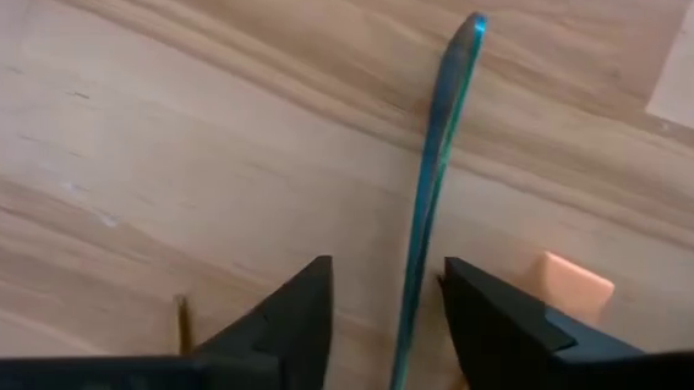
1. Can you estimate how far the teal-handled utensil at (432,177) is from the point at (38,318)?
A: 121 mm B: 67 mm
A
2. How far is the salmon handle at (575,283) away from the point at (512,364)?
A: 11 mm B: 5 mm C: 24 mm D: 50 mm
D
3. How far away from the viewer does the salmon handle at (575,283) sit?
A: 105 mm B: 56 mm C: 197 mm D: 30 mm
A
